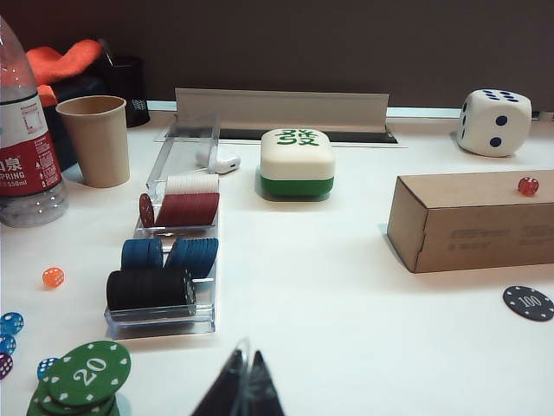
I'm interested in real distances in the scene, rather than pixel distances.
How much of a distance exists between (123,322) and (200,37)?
21.11 inches

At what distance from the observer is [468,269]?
0.362 m

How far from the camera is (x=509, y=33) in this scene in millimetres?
665

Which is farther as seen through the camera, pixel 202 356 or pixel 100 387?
pixel 202 356

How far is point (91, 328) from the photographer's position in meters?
0.293

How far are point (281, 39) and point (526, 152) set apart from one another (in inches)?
17.04

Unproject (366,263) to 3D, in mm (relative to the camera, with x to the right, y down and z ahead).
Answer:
(77, 50, 366)

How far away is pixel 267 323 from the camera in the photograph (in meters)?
0.300

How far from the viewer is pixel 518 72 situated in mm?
701

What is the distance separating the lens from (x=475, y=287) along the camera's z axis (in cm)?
34.2

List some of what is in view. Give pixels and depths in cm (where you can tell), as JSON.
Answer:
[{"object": "paper cup", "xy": [94, 139], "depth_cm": 44.0}, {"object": "box", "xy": [472, 221], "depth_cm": 33.5}, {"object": "black chip", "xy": [528, 302], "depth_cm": 32.3}, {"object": "water bottle", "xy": [23, 143]}, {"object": "white-and-green case", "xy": [297, 161], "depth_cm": 43.5}]

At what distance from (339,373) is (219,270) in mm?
140

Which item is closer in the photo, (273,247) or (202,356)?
(202,356)

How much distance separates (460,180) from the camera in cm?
36.8

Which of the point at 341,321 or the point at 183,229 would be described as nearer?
the point at 341,321

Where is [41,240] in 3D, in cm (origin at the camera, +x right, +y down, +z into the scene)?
(-23.6, 3.1, 38.5)

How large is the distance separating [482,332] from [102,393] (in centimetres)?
26.0

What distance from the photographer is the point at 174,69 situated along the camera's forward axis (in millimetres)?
695
